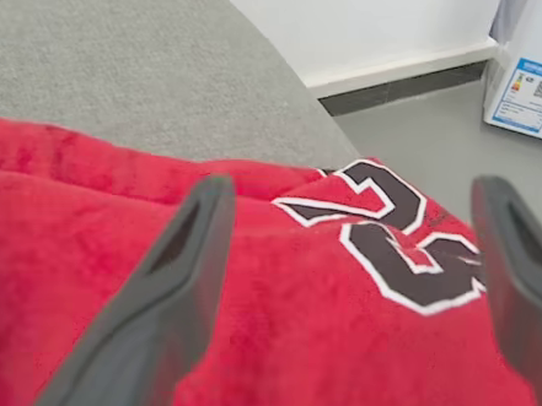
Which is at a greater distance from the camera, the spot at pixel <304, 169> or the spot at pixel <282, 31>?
The spot at pixel <282, 31>
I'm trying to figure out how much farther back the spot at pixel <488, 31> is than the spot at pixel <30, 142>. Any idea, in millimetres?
620 mm
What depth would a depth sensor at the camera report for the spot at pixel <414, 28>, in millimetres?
757 mm
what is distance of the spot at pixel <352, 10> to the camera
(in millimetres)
697 mm
